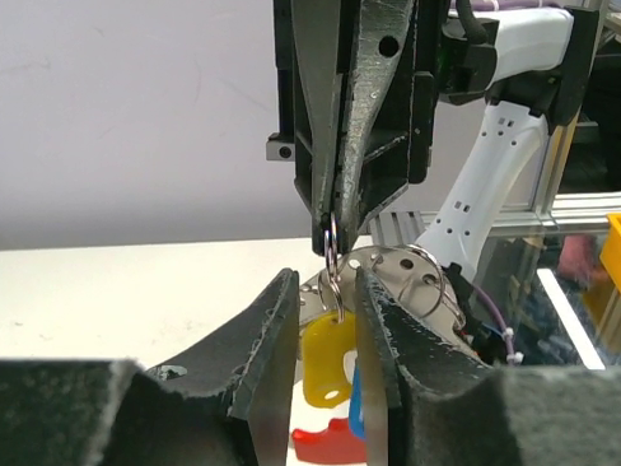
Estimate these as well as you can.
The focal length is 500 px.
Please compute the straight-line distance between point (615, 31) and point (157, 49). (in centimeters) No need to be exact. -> Measured in 3D, the distance from point (615, 31) to point (157, 49) is 176cm.
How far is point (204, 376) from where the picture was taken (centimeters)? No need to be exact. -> The distance between the lens and point (204, 376) is 7cm.
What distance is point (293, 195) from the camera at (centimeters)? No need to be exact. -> In this image, the depth of point (293, 195) is roughly 82cm.
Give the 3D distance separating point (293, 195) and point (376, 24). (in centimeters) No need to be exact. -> A string stretched from point (293, 195) to point (376, 24) would measure 64cm.
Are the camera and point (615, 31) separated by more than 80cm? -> Yes.
